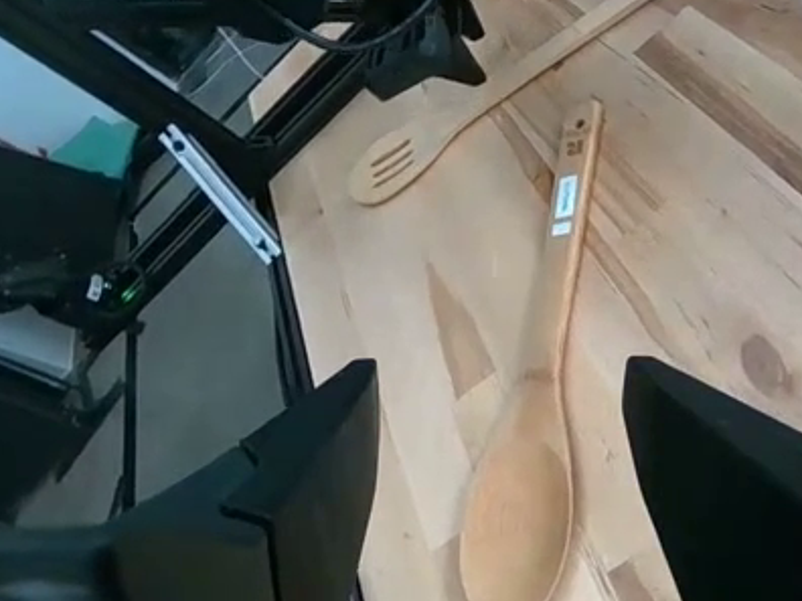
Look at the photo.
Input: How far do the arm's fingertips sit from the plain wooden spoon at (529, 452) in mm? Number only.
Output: 243
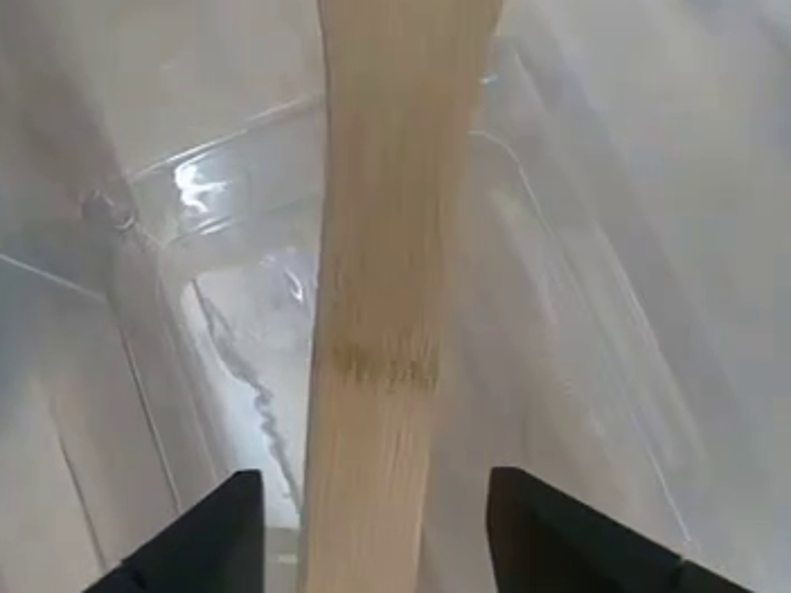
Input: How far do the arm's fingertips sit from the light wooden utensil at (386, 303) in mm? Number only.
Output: 31
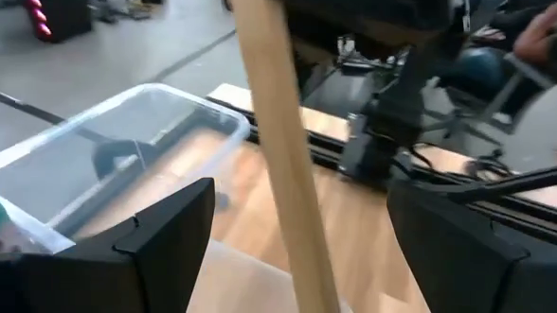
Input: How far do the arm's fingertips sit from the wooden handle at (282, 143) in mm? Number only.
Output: 21
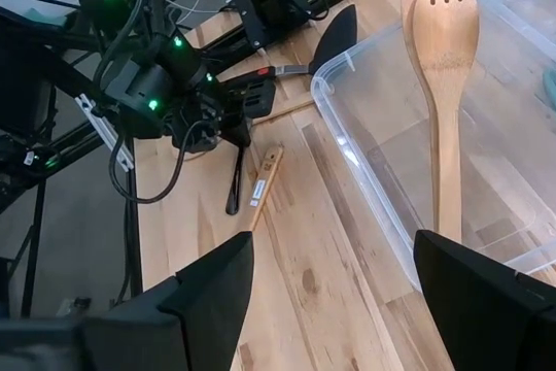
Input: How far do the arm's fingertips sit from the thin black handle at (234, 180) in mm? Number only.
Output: 427
